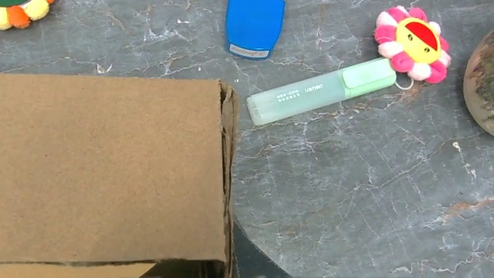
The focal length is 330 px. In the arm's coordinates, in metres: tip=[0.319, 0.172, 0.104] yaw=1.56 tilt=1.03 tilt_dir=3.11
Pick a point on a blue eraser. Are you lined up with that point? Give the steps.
Blue eraser: pixel (255, 22)
Going straight down, the gripper lands at: (217, 219)
Offset right in the picture ≈ 0.030 m
Offset up in the picture ≈ 0.145 m
Picture right, in the arm's axes = (cos(yaw), sin(yaw)) = (cos(1.56), sin(1.56)) = (0.011, 1.000)
Picture up, in the arm's axes = (-sin(yaw), cos(yaw)) = (-1.000, 0.011)
Move = offset right × picture right + offset up × picture up = 0.030 × (0.011, 1.000) + 0.145 × (-1.000, 0.011) = (-0.145, 0.032) m
Target = tip + move = (0.319, 0.172) + (-0.145, 0.032) = (0.174, 0.204) m
Length of the move = √((-0.145)² + 0.032²) = 0.148 m
Lined up (within 0.02 m)? 0.148 ≥ 0.02, so no
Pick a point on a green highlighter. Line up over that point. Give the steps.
Green highlighter: pixel (321, 92)
Going straight down, the gripper lands at: (217, 219)
Offset right in the picture ≈ 0.081 m
Offset up in the picture ≈ 0.096 m
Picture right, in the arm's axes = (cos(yaw), sin(yaw)) = (cos(1.56), sin(1.56)) = (0.011, 1.000)
Picture up, in the arm's axes = (-sin(yaw), cos(yaw)) = (-1.000, 0.011)
Move = offset right × picture right + offset up × picture up = 0.081 × (0.011, 1.000) + 0.096 × (-1.000, 0.011) = (-0.095, 0.082) m
Target = tip + move = (0.319, 0.172) + (-0.095, 0.082) = (0.224, 0.254) m
Length of the move = √((-0.095)² + 0.082²) = 0.125 m
Lined up before the move (within 0.02 m)? 0.125 ≥ 0.02, so no
